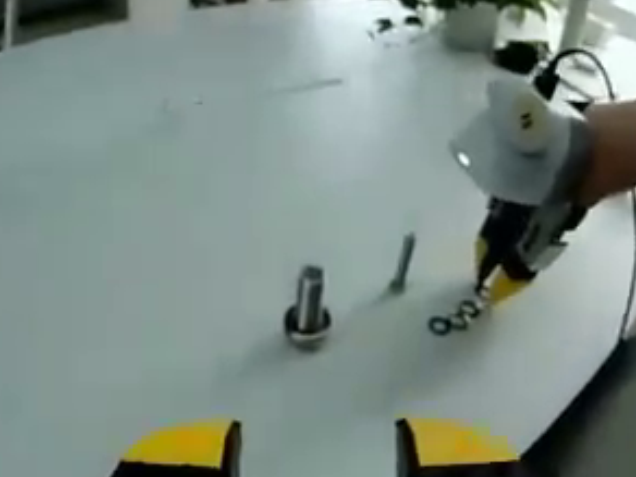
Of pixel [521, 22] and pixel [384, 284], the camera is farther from pixel [521, 22].
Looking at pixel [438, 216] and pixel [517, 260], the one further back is pixel [438, 216].
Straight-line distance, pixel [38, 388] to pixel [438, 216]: 40.7 cm.
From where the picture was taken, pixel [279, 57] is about 82.5 cm away.
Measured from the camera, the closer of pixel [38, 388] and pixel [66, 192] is pixel [38, 388].
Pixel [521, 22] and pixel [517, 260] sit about 92.5 cm from each other.
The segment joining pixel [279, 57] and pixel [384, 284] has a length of 59.0 cm.
